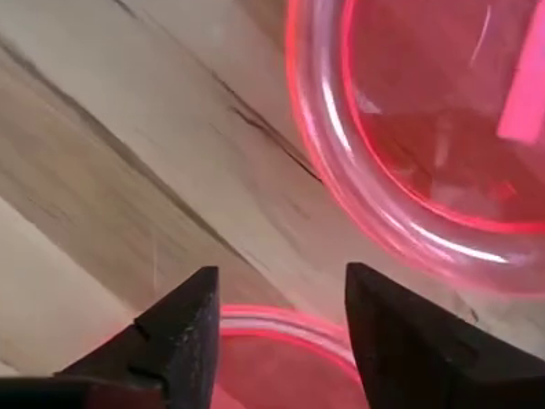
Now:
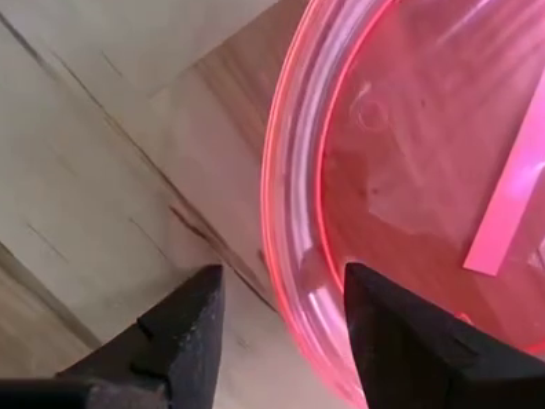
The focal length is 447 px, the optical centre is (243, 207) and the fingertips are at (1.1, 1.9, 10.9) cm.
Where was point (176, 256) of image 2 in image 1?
[241, 144]
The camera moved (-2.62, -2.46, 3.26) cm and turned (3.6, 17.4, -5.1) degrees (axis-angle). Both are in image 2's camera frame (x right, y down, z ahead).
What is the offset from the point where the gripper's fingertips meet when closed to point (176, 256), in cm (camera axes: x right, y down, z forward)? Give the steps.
Match in image 1: (241, 144)
Lens distortion: small
Without the rotation = (241, 144) rotated by (-3.6, -17.4, 5.1) degrees = (106, 164)
Shift in y = 164 - 256 = -92 px
Pixels from centre = 164 - 207 = -43 px
Depth = (focal length * move down - pixels from centre * move ahead) / shift = (447 * (-2.46) - (-43) * 3.26) / (-92) = (-1099.62 - (-140.18)) / (-92) = -959.44 / (-92) = 10.4 cm
Right of the camera = (x - centre x) * depth / focal length = (176 - 243) * 10.4 / 447 = -1.6 cm
Down from the camera = (y - centre y) * depth / focal length = (256 - 207) * 10.4 / 447 = 1.1 cm
From the fingertips = (right, down, depth) - fingertips = (-1.6, 1.1, 10.4) - (1.1, 1.9, 10.9) = (-2.7, -0.8, -0.5) cm
Is that point where the fingertips would close? maybe
